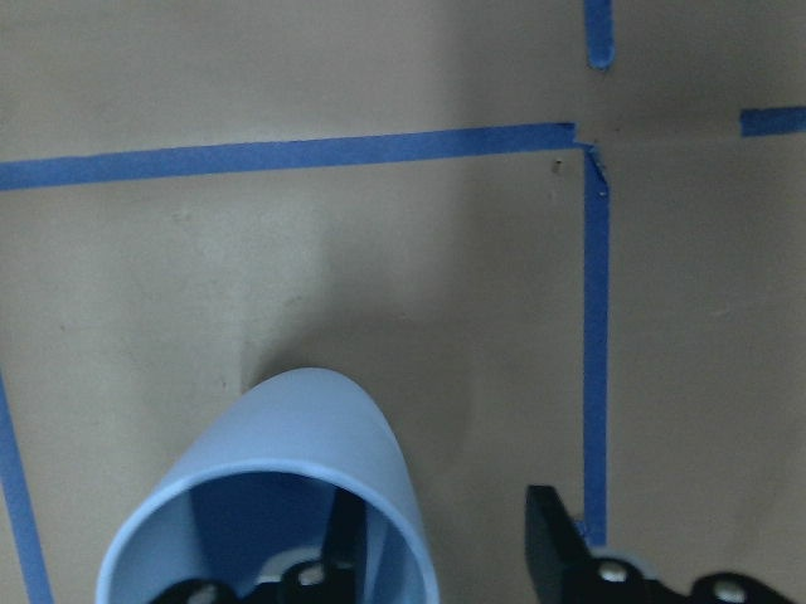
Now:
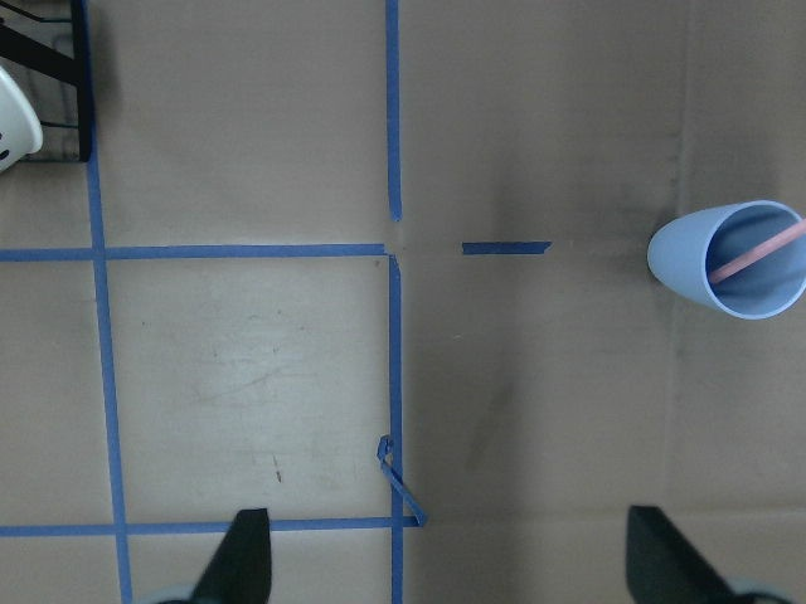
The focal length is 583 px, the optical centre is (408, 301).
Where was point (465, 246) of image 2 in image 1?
[747, 117]
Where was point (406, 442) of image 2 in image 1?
[614, 524]
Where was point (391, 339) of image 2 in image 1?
[585, 327]
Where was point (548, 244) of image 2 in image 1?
out of view
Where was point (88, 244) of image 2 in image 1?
out of view
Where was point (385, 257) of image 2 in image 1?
[577, 151]
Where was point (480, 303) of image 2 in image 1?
[771, 242]
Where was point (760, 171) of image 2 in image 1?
out of view
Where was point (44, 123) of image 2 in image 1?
out of view
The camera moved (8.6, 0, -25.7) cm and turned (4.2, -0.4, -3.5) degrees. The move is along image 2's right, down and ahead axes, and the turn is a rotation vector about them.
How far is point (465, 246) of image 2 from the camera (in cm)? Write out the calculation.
Same point in image 1: (747, 117)
Lens distortion: small
With the camera's turn undone = (747, 117) rotated by (-4.2, 0.4, 3.5) degrees = (755, 183)
Shift in x = 755 - 465 = 290 px
Pixels from centre = 755 - 408 = 347 px
Depth = (focal length * move right - pixels from centre * move ahead) / shift = (583 * 8.6 - 347 * (-25.7)) / 290 = (5013.8 - (-8917.9)) / 290 = 13931.7 / 290 = 48.0 cm
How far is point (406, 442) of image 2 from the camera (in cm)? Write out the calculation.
Same point in image 1: (614, 524)
Lens distortion: small
With the camera's turn undone = (614, 524) rotated by (-4.2, 0.4, 3.5) degrees = (610, 588)
Shift in x = 610 - 406 = 204 px
Pixels from centre = 610 - 408 = 202 px
Depth = (focal length * move right - pixels from centre * move ahead) / shift = (583 * 8.6 - 202 * (-25.7)) / 204 = (5013.8 - (-5191.4)) / 204 = 10205.2 / 204 = 50.0 cm
